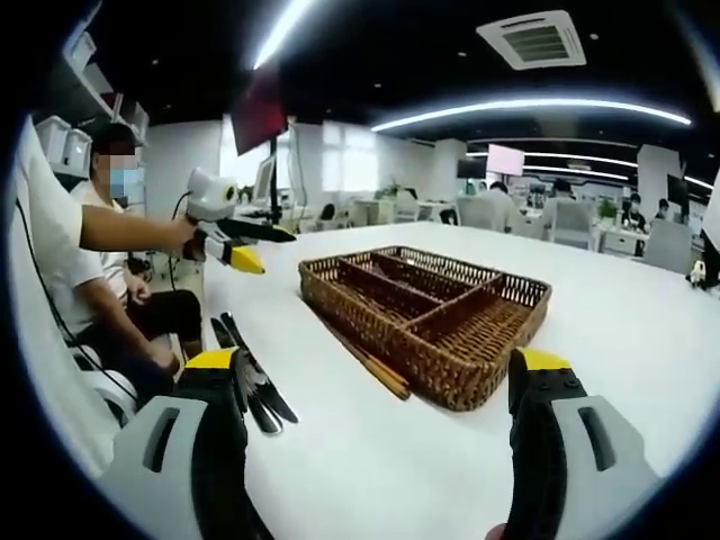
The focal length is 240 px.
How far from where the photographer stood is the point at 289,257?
696 millimetres

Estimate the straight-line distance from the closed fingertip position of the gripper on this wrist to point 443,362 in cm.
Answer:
7.9

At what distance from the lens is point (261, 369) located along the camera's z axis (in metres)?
0.217

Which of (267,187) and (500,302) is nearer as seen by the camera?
(500,302)

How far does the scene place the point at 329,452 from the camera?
5.08 inches

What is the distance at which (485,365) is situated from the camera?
160 millimetres

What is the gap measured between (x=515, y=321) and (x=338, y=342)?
0.260m

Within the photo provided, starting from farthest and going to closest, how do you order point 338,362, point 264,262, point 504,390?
1. point 264,262
2. point 338,362
3. point 504,390

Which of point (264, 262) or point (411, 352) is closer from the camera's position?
point (411, 352)

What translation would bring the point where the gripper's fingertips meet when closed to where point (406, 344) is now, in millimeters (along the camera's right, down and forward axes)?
(22, 28, 82)

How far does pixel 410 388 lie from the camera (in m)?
0.201

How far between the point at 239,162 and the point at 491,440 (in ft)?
13.785

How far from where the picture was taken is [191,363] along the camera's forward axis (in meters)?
0.078

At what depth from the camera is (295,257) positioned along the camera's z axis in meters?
0.694

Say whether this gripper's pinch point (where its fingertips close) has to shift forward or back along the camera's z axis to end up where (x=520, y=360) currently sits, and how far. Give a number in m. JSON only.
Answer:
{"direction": "back", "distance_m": 0.038}

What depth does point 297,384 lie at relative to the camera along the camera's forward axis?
204mm

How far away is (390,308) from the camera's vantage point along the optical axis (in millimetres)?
343

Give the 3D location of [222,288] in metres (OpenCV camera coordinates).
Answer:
(-0.314, 0.071, 0.431)

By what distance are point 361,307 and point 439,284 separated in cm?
16.9

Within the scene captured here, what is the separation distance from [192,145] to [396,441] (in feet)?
14.373

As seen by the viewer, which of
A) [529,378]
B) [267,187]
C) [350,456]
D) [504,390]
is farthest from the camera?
[267,187]

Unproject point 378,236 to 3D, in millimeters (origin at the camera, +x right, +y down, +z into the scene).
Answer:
(31, -71, 935)

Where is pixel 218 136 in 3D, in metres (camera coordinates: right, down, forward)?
(-2.540, -1.981, 3.035)

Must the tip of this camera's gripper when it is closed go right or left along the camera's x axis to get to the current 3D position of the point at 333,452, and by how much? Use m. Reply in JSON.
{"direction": "left", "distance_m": 0.039}

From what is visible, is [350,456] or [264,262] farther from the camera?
[264,262]

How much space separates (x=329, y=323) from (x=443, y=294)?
0.600 feet

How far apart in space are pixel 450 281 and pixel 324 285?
0.193 metres
